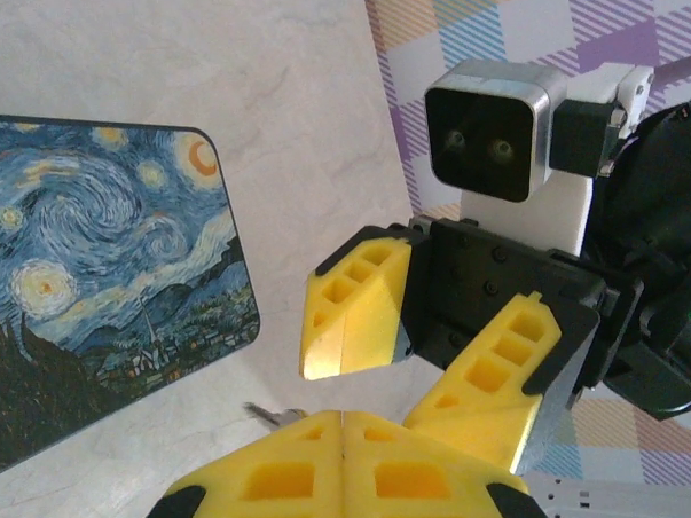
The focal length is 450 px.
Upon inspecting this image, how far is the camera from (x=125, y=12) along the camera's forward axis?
0.312 m

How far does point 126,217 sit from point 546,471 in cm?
77.4

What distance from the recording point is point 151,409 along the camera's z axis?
28.8 cm

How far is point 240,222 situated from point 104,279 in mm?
189

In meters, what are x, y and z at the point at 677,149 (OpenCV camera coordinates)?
(0.139, -0.046, 0.188)

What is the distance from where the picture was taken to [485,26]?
0.654 metres

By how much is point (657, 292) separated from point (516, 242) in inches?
3.83

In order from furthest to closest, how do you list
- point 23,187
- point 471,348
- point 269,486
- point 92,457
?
point 92,457, point 23,187, point 471,348, point 269,486

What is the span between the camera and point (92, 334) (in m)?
0.188

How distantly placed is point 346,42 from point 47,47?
40.1cm

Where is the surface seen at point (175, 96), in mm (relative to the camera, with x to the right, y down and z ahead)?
(-128, -123, 339)

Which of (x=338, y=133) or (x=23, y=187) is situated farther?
(x=338, y=133)

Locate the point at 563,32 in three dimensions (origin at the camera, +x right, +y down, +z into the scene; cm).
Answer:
(29.4, -30.6, 61.0)

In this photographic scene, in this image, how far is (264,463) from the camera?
69mm

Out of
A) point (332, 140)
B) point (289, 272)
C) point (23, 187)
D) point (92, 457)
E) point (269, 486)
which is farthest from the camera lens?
point (332, 140)

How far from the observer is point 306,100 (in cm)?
48.9

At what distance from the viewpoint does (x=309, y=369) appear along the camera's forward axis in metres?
0.155

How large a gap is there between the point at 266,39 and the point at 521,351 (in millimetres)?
414

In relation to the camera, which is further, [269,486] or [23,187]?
[23,187]

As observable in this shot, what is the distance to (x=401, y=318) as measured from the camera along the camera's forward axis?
193mm

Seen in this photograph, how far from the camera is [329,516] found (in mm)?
56

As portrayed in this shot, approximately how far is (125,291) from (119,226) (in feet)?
0.099

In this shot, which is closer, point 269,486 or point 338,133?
point 269,486
